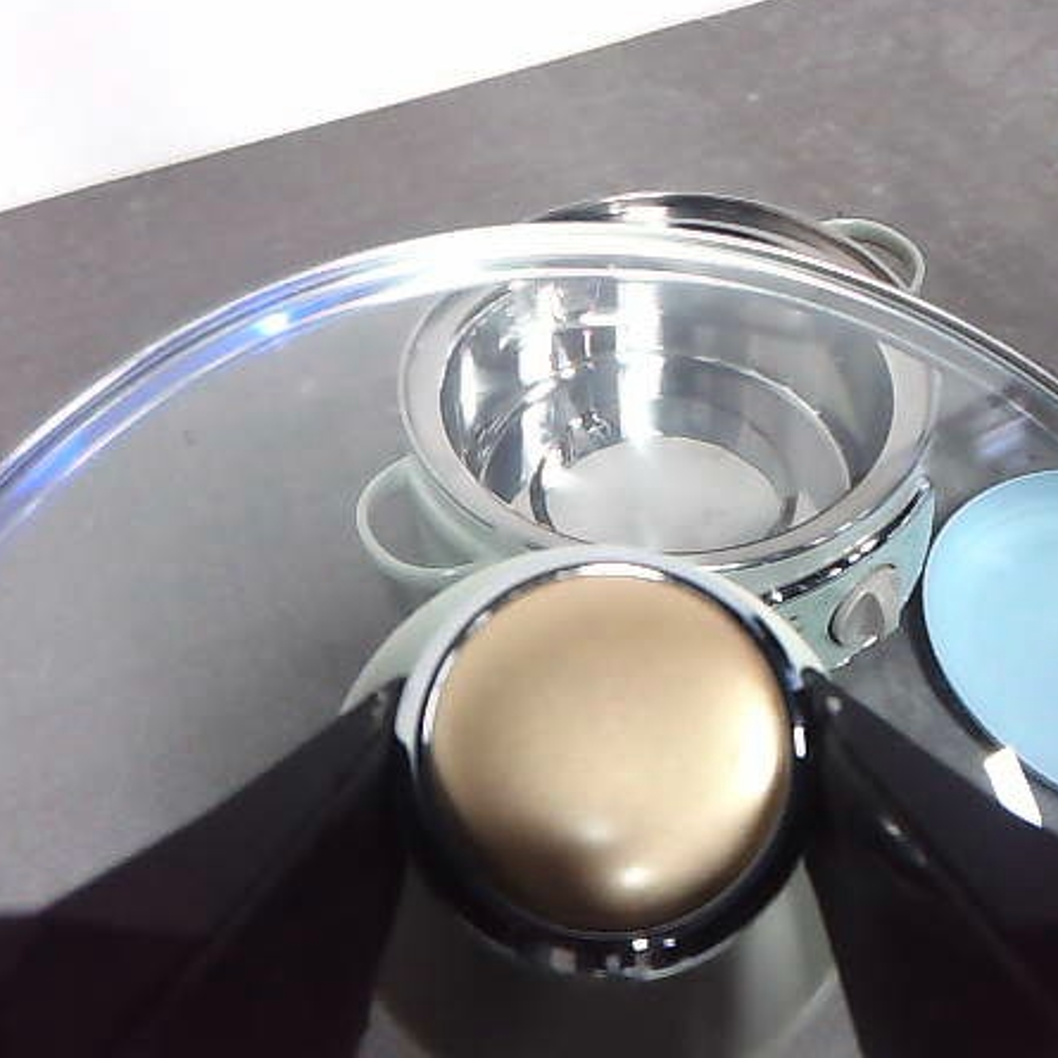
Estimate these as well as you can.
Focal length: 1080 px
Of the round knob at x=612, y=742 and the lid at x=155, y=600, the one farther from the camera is the lid.
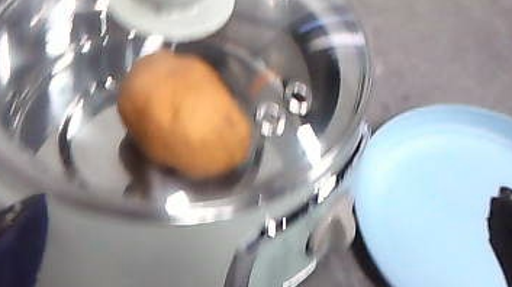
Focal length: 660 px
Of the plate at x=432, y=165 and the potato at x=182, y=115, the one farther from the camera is the plate.
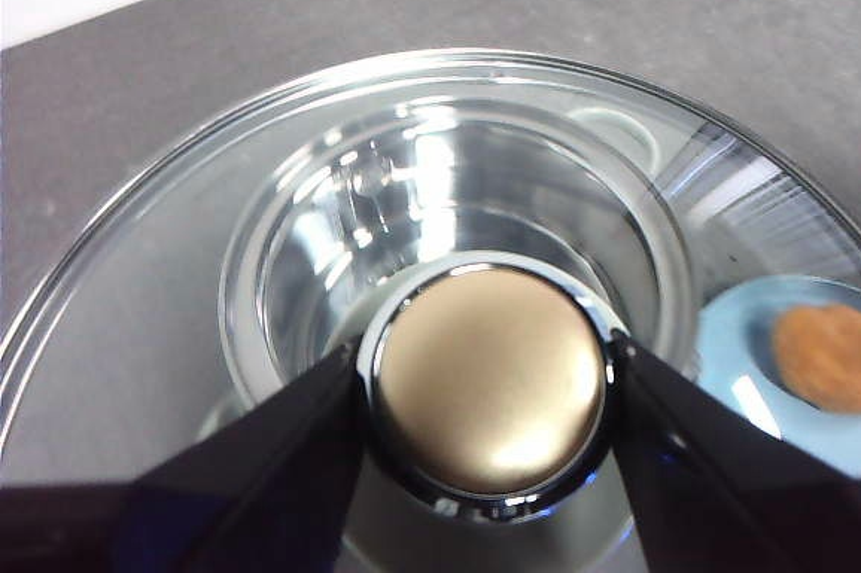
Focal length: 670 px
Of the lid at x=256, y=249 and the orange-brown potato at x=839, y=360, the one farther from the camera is the orange-brown potato.
